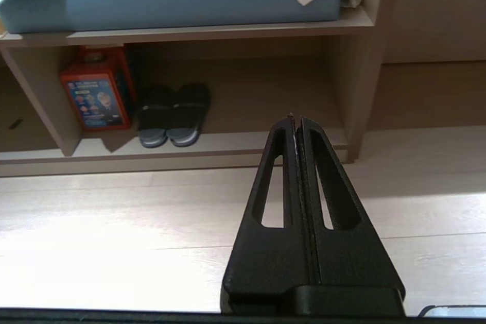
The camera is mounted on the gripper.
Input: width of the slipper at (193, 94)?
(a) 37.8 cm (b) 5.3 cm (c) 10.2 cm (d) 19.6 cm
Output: c
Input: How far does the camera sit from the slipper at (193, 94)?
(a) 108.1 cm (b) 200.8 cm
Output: a
